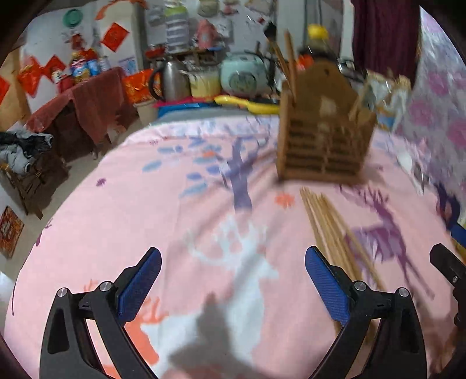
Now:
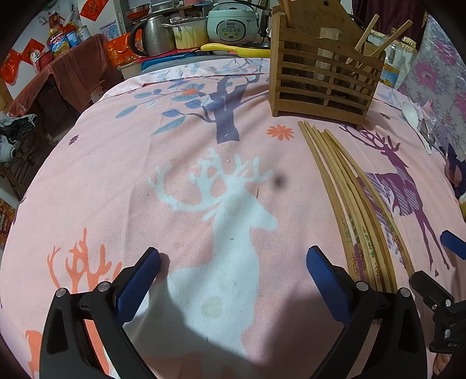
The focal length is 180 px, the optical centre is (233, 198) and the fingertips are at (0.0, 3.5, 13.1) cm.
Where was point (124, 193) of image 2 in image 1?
[160, 246]
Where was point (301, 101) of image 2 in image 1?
[303, 170]
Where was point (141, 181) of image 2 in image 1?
[175, 238]
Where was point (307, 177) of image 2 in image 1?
[303, 239]
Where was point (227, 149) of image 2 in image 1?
[243, 215]
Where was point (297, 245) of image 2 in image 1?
[293, 289]
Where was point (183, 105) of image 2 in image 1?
[204, 170]
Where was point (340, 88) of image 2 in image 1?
[335, 155]
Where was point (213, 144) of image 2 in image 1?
[231, 211]
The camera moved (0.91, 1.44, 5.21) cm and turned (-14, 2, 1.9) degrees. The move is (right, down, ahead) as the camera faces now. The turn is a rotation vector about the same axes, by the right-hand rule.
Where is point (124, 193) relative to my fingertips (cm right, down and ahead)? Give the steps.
Same point in image 1: (160, 246)
Lens distortion: too large to triangulate
Estimated depth ~ 13.8 cm
Right of the camera ~ -9.7 cm
Down from the camera ~ -0.4 cm
Offset = (right, down, depth) - fingertips = (-9.7, -0.4, 13.8) - (0.0, 3.5, 13.1) = (-9.7, -3.9, 0.7) cm
Between the fingers? no
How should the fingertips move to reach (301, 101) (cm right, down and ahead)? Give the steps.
Same point in image 1: (303, 170)
Lens distortion: too large to triangulate
Estimated depth ~ 19.2 cm
Right of the camera ~ 8.6 cm
Down from the camera ~ -12.4 cm
Offset = (right, down, depth) - fingertips = (8.6, -12.4, 19.2) - (0.0, 3.5, 13.1) = (8.6, -15.9, 6.1) cm
Between the fingers? no
